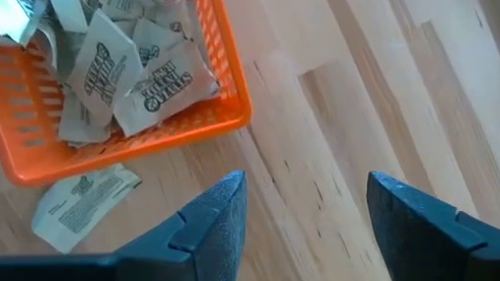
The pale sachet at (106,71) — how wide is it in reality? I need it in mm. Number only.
33
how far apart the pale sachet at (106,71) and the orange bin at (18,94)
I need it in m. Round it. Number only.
0.04
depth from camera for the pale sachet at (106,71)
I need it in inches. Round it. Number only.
7
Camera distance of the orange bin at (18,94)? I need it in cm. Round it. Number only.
16
